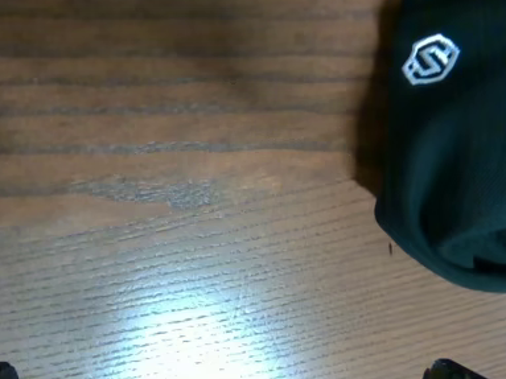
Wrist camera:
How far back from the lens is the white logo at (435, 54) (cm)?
16
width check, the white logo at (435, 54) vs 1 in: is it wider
no
